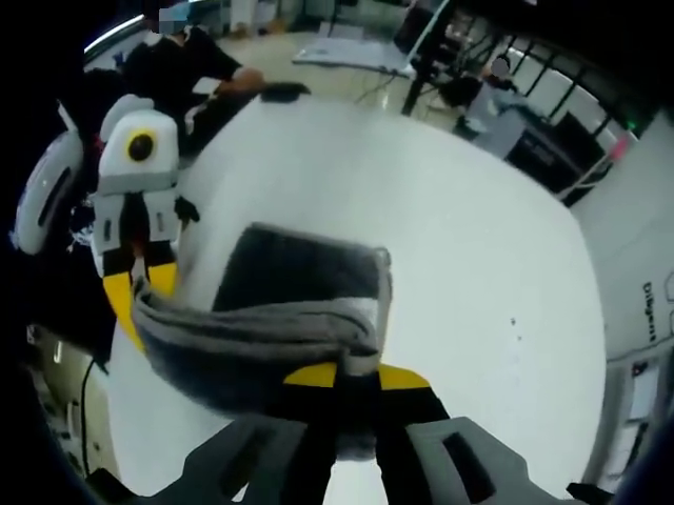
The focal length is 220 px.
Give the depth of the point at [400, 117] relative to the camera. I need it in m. Depth: 0.464 meters.
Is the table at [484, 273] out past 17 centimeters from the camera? yep
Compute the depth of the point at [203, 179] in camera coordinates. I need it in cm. 28.6 centimeters or so.
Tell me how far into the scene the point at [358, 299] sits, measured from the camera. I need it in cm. The point at [358, 299] sits about 23.3 centimeters away.
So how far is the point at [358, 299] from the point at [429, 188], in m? Approximately 0.250 meters.
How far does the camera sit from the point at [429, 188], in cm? Looks like 36.3 centimeters.
